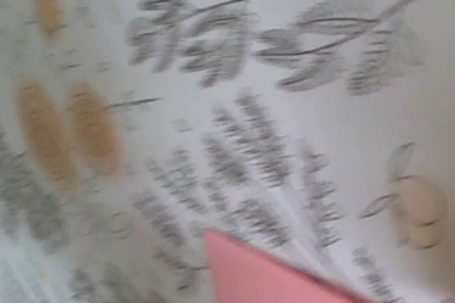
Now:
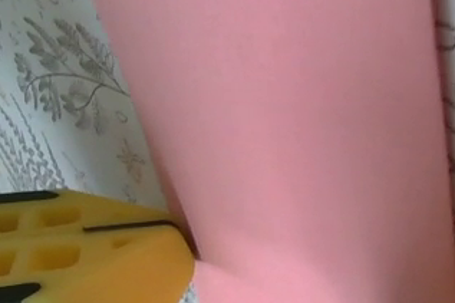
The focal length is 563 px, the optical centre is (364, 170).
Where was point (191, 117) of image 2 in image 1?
out of view
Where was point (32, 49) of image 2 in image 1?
[106, 281]
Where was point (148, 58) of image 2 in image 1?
out of view
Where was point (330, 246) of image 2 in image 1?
out of view
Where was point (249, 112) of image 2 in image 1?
out of view
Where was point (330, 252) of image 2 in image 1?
out of view
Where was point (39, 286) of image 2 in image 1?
out of view
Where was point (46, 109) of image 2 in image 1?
out of view
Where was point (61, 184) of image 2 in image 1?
out of view
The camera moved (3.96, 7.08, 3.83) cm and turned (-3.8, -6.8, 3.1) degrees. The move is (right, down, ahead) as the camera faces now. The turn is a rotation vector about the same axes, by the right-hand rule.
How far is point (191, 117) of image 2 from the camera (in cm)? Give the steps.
In image 1: out of view, so can't triangulate
Depth ≈ 11.6 cm
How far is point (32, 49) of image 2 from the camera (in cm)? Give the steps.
In image 1: (106, 281)
Lens distortion: too large to triangulate
Depth ≈ 18.1 cm
